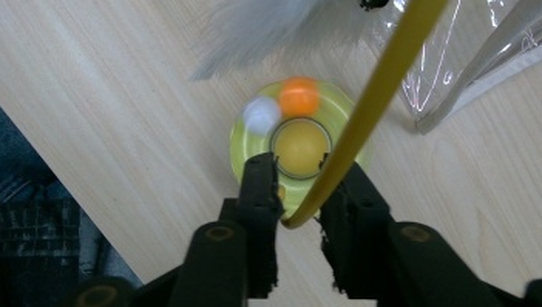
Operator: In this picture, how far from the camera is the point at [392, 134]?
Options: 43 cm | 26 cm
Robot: 26 cm
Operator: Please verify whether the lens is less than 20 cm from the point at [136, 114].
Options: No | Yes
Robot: No
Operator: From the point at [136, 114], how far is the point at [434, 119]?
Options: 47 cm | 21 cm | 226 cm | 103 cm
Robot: 21 cm
